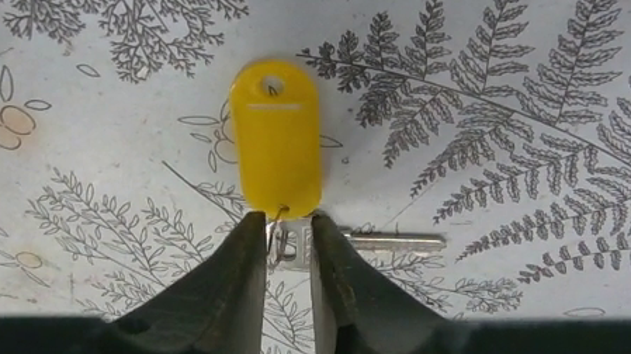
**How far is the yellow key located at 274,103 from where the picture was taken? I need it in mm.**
135

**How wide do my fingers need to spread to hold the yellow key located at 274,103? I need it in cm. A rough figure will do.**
2

